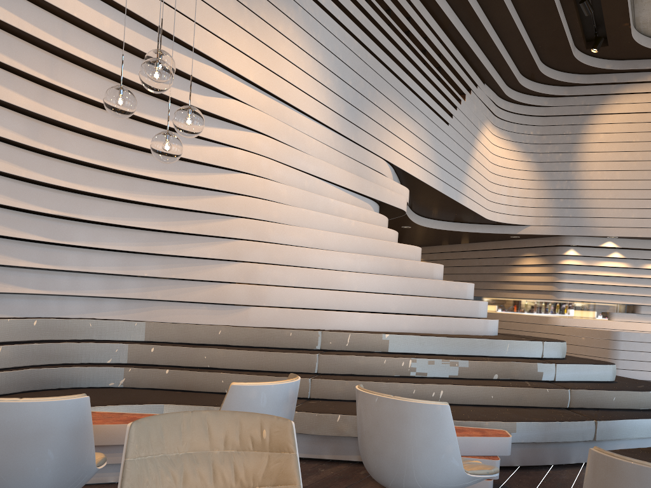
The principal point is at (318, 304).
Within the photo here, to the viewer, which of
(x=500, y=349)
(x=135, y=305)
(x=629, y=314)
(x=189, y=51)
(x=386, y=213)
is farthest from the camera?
(x=629, y=314)

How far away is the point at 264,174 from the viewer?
472 cm

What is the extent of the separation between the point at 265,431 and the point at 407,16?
22.5 ft

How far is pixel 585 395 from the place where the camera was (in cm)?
478

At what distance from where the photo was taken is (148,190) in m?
4.16

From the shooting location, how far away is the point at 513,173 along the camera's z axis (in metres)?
11.1

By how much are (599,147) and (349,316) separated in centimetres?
837

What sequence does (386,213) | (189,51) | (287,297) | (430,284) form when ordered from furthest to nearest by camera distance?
(386,213), (430,284), (287,297), (189,51)

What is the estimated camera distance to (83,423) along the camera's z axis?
216 centimetres

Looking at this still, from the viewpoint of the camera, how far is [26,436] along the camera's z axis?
2.00m

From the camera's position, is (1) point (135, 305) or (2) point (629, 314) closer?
(1) point (135, 305)

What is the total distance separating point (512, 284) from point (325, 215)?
27.8 feet

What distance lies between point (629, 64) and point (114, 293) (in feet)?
34.2

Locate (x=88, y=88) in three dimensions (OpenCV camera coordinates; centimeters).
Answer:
(-144, -136, 352)

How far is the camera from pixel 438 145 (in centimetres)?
820

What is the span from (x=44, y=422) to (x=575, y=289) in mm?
11404

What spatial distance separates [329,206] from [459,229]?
6529mm

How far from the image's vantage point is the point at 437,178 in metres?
8.24

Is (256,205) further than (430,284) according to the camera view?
No

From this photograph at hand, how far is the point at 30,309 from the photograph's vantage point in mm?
4014

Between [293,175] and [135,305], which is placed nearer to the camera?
[135,305]

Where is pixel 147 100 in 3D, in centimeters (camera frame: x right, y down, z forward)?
(-119, -142, 388)

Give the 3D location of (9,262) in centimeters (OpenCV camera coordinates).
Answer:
(-201, -28, 364)
